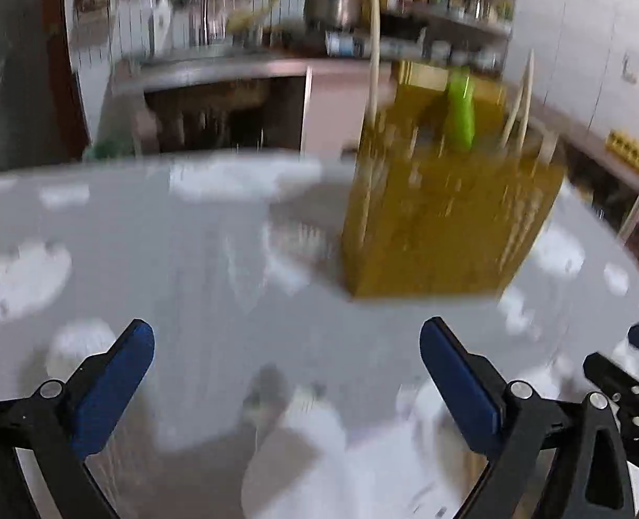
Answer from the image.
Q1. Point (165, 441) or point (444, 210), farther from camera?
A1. Point (444, 210)

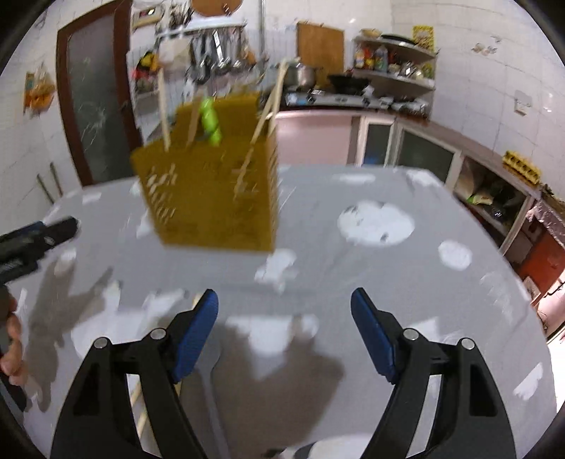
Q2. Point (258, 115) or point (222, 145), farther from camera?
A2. Point (258, 115)

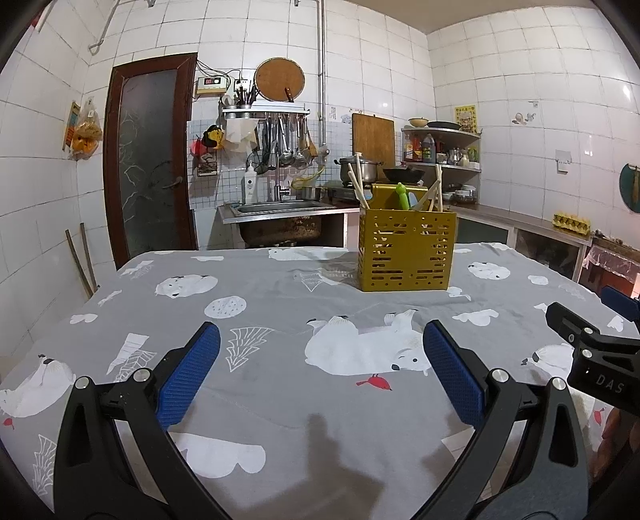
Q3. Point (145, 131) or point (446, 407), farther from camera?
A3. Point (145, 131)

